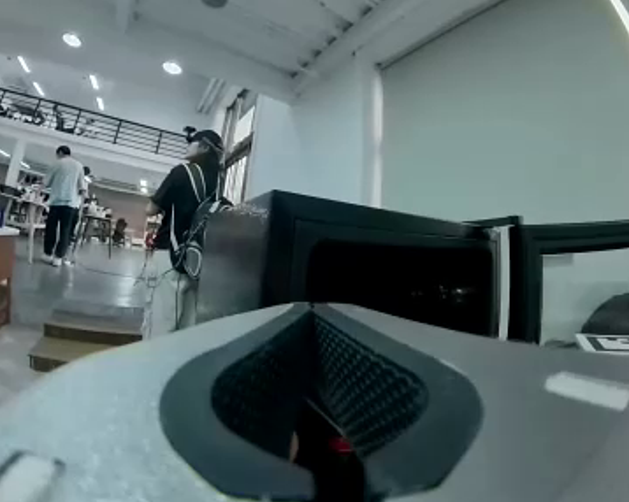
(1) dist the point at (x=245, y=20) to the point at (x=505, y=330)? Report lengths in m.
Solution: roughly 2.73 meters
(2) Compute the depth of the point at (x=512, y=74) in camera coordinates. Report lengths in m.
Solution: roughly 1.10 meters
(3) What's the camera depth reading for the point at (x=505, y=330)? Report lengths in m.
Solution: roughly 0.37 meters
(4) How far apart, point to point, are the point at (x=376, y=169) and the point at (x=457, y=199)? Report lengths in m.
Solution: roughly 0.68 meters
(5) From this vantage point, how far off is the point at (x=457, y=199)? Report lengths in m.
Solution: roughly 1.47 meters
